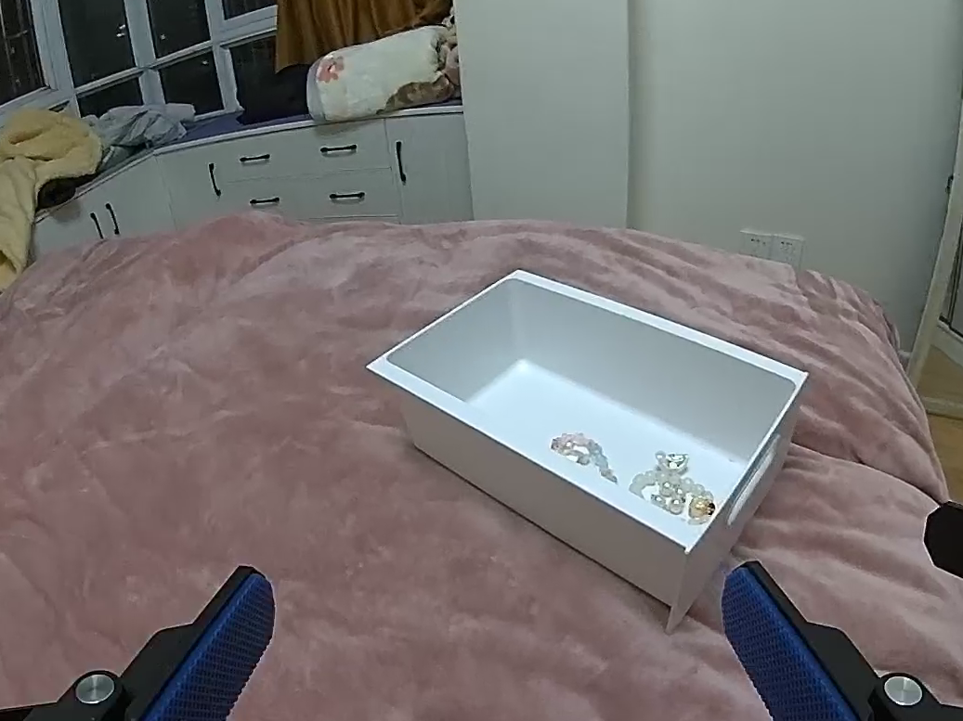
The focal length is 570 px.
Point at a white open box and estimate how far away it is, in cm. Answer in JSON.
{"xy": [786, 392], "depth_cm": 37.7}
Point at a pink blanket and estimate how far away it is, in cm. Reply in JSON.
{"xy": [117, 442], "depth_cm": 50.9}
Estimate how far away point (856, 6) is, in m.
0.841
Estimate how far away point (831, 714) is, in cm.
6.4
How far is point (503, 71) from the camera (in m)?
1.099
